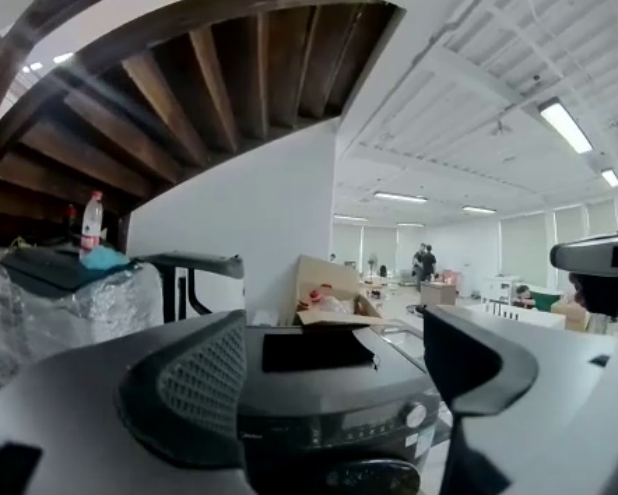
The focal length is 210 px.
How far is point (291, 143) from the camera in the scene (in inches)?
68.78

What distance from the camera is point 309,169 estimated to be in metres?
1.815

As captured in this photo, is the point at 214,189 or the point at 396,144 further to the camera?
the point at 396,144

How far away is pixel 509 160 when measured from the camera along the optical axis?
2.045 meters

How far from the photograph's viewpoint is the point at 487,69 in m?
0.890

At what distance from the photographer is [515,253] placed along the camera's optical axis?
14.163 feet

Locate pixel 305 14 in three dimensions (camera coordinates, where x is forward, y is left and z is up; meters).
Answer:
(0.603, 0.063, 1.022)

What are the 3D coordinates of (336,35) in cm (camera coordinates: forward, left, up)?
(80.6, -10.8, 116.2)

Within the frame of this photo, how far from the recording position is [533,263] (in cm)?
386.5

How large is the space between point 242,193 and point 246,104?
2.425ft

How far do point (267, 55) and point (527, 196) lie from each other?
548.8 centimetres

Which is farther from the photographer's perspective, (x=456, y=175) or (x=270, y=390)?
(x=456, y=175)

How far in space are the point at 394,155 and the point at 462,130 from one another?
0.989m

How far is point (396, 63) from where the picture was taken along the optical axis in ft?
2.985

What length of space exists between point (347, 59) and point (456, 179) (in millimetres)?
2825

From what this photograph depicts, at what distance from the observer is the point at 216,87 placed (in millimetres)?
882

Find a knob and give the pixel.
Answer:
[414, 415]

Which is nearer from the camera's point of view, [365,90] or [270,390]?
[270,390]
